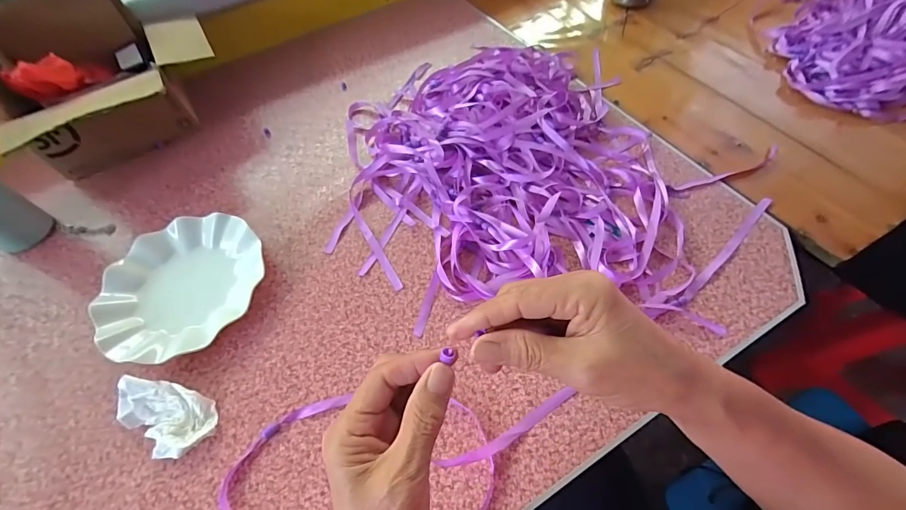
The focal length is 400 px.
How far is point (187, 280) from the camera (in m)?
0.453
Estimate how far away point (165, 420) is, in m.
0.371
